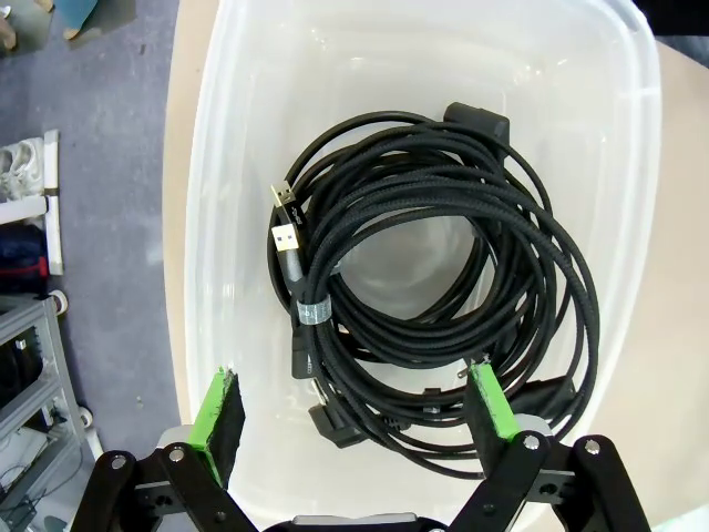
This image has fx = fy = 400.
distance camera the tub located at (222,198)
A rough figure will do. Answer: 17 cm
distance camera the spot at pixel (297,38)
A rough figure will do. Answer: 21 cm
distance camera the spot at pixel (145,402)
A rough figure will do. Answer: 129 cm
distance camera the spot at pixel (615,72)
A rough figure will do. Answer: 16 cm
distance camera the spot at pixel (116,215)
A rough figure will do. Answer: 113 cm
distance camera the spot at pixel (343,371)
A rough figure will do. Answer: 21 cm
